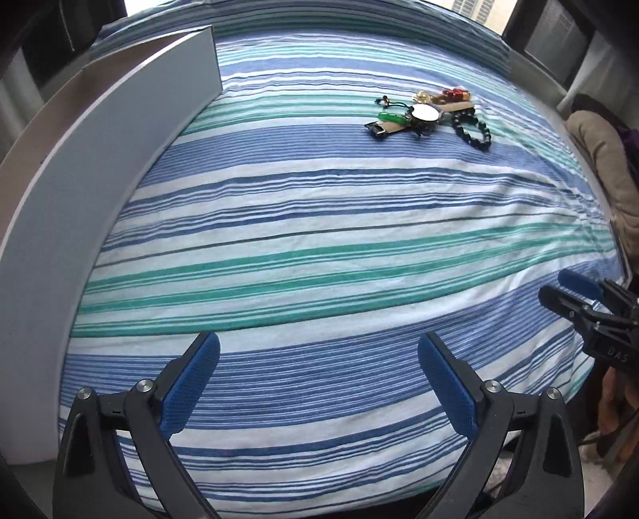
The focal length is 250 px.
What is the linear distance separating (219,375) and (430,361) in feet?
0.402

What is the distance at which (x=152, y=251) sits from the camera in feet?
0.525

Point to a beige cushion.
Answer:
(598, 159)

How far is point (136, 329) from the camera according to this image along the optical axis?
13.9cm

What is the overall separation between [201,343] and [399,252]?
14.3cm

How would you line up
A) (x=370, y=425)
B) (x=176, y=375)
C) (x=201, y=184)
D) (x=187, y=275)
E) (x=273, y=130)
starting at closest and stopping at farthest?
(x=176, y=375), (x=370, y=425), (x=187, y=275), (x=201, y=184), (x=273, y=130)

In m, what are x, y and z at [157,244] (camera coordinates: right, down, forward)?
(-0.125, -0.016, 0.162)

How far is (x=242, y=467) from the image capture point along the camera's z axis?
0.114m

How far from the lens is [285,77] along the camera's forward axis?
25.4cm

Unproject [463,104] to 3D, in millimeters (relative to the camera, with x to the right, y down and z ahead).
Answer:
(211, -231, 253)

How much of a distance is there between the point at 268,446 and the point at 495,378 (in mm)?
176

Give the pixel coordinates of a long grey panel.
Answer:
[100, 159]

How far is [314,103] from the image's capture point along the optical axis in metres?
0.233

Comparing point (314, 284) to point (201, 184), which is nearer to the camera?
point (314, 284)

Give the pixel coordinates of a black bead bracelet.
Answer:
(473, 129)

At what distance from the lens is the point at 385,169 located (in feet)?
0.663

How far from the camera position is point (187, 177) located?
18.6cm

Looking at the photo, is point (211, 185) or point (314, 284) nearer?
point (314, 284)

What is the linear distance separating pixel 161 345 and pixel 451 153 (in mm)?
319

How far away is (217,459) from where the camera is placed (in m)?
0.113

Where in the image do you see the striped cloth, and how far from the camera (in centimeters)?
(320,223), 17.8 centimeters
